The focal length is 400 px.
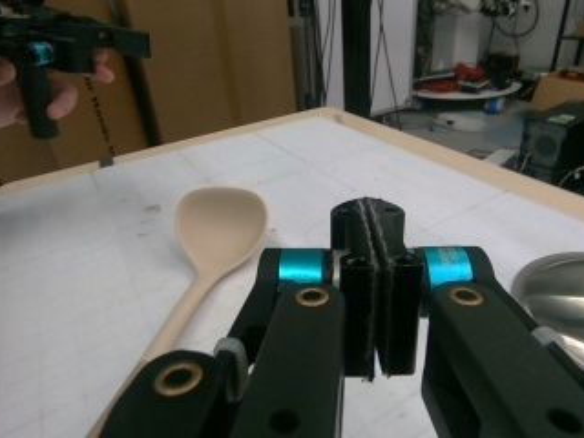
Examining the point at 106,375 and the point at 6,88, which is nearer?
the point at 106,375

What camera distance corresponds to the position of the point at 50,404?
25.5 centimetres

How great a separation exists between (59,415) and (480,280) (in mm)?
269

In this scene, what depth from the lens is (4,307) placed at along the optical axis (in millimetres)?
342

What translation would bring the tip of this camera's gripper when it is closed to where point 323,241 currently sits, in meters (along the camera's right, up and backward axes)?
(0.013, -0.015, -0.265)

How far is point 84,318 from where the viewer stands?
0.32m

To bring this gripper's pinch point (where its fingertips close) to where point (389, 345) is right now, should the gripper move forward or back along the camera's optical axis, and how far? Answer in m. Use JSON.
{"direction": "back", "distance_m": 0.035}

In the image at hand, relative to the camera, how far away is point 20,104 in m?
0.40

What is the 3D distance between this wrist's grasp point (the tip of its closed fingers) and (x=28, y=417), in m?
0.25

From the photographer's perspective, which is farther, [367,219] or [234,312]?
[234,312]

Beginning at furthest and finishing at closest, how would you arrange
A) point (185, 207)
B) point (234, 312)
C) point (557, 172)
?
1. point (557, 172)
2. point (185, 207)
3. point (234, 312)

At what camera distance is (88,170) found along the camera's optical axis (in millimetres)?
631

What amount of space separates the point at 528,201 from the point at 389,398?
0.946 ft

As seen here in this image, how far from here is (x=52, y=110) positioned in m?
0.40

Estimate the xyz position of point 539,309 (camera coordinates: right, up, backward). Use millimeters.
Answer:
(175, -64, -267)

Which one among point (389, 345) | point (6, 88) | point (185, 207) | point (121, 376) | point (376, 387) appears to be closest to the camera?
point (389, 345)

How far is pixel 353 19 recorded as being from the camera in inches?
53.32

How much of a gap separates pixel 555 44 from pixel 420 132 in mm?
1289

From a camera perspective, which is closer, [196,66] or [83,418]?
[83,418]

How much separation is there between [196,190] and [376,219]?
0.961 feet

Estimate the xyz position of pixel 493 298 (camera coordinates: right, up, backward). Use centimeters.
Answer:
(3.4, -1.3, -6.4)

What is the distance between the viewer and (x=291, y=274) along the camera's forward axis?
3.23 inches

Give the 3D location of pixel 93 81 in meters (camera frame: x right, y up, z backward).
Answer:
(-0.748, 0.524, -1.560)

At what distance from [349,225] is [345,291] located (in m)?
0.02

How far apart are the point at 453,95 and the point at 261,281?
2.90 metres

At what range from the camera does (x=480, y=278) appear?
0.242 feet

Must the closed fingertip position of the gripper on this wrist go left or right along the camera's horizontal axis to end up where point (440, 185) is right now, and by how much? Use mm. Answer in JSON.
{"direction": "right", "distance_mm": 156}
